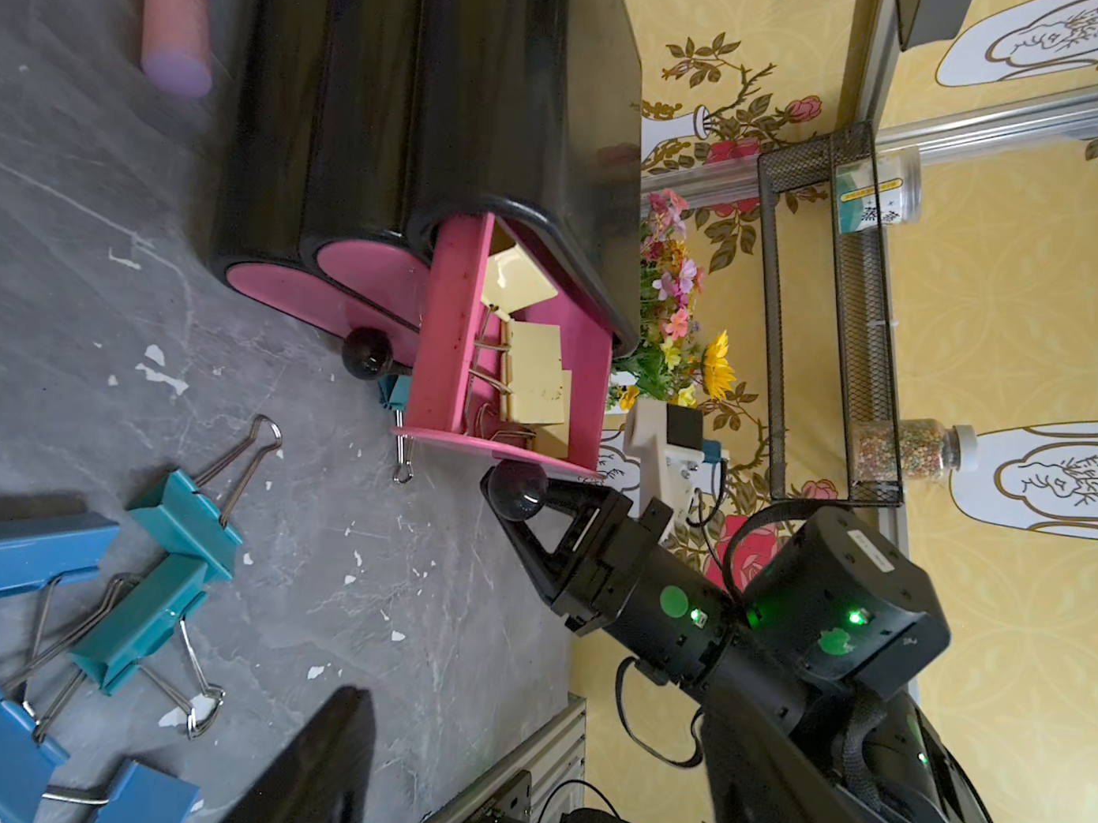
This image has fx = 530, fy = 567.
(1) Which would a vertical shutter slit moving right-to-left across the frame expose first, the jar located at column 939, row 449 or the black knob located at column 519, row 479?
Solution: The jar.
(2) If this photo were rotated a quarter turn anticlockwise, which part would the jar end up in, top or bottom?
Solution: Top.
